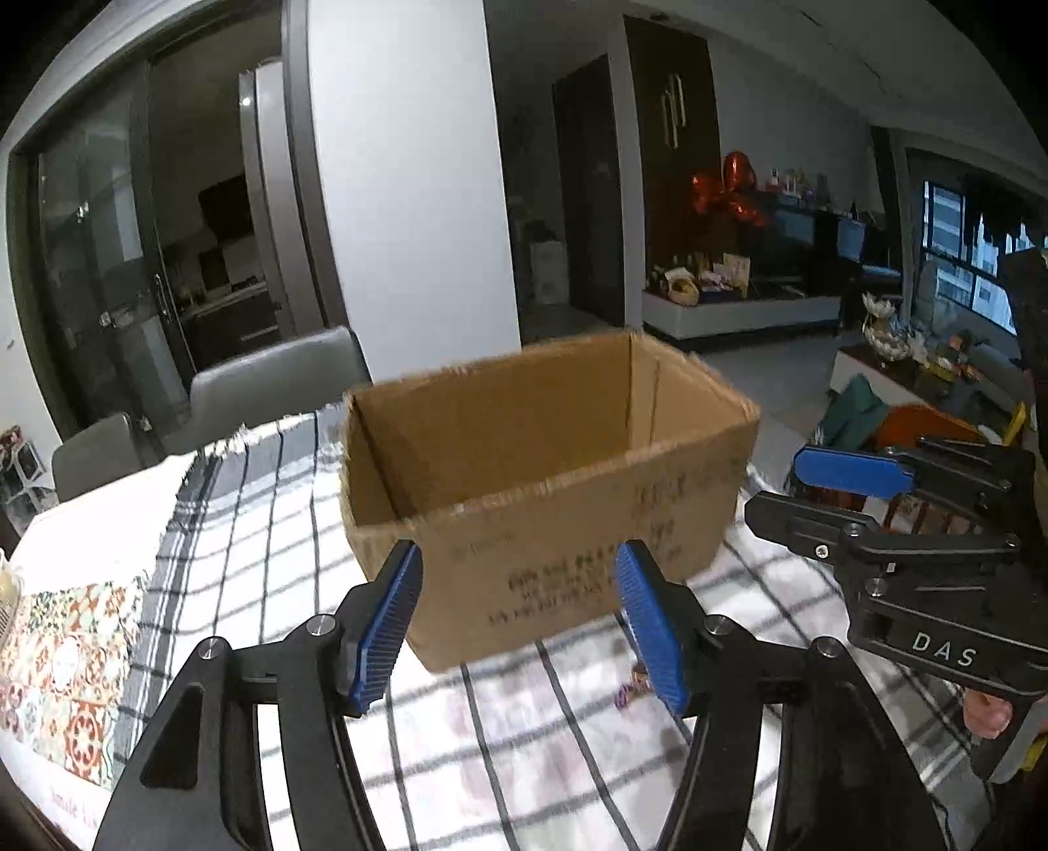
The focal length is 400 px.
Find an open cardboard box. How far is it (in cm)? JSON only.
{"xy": [557, 485], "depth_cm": 17.5}
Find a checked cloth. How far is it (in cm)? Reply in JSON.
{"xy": [249, 524], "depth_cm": 38.8}
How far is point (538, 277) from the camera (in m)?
3.39
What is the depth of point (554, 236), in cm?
333.4
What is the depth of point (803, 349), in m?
2.43
